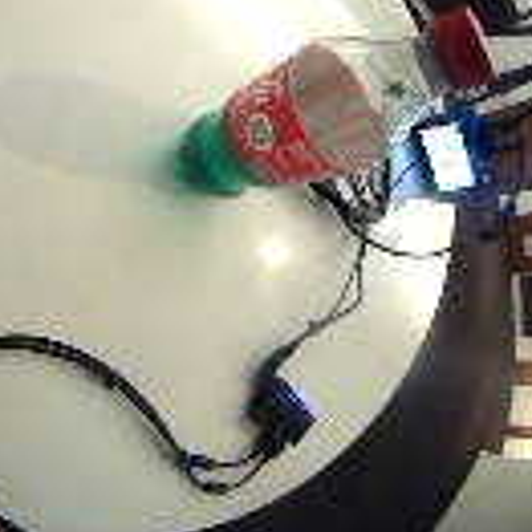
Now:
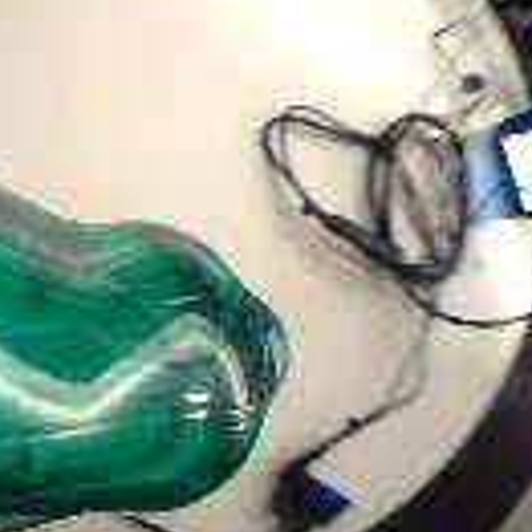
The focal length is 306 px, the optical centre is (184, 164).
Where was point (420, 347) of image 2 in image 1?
[359, 267]
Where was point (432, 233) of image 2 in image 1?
[360, 189]
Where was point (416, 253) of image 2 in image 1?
[350, 198]
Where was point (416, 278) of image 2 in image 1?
[351, 216]
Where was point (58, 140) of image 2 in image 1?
[97, 72]
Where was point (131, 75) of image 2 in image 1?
[151, 34]
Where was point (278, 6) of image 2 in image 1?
[253, 4]
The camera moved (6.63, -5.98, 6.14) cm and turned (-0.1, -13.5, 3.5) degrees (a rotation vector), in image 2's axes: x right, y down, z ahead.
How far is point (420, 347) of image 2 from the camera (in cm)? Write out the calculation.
Same point in image 1: (359, 267)
Lens distortion: too large to triangulate
Depth ≈ 22.7 cm
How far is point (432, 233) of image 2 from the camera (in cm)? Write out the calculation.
Same point in image 1: (360, 189)
Lens distortion: too large to triangulate
Depth ≈ 26.1 cm
